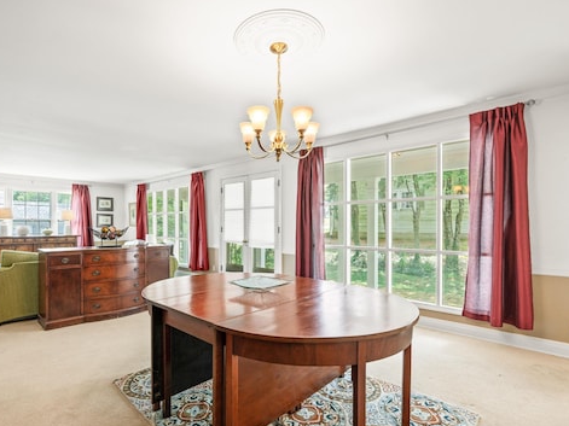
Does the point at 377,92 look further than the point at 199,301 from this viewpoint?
Yes

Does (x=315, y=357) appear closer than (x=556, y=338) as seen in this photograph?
Yes

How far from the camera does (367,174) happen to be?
4165 mm

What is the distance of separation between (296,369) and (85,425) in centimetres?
123

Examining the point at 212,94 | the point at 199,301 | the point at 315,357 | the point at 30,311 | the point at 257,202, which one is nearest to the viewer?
the point at 315,357

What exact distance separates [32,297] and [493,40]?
4946 mm

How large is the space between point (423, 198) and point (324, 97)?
1.63 metres

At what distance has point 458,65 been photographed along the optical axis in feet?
8.32

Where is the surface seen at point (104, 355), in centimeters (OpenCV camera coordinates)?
(-157, 124, 264)

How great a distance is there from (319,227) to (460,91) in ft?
6.80

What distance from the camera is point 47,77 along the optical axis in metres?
2.42

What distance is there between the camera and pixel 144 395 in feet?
6.60

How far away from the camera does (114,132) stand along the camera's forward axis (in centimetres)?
392

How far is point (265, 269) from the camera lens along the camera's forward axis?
5.24m

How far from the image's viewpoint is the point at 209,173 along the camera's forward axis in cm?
619

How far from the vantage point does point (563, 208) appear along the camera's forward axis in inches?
119

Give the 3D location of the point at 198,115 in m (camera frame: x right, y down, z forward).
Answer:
(-0.92, -1.03, 3.41)

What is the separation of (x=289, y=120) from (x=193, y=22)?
1905 millimetres

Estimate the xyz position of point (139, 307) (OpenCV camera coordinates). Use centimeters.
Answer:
(-192, 124, 406)

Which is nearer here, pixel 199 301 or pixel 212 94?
pixel 199 301

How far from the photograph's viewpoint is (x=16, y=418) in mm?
1708

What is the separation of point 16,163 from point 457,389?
282 inches

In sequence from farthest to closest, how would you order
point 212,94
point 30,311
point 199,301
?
point 30,311 → point 212,94 → point 199,301
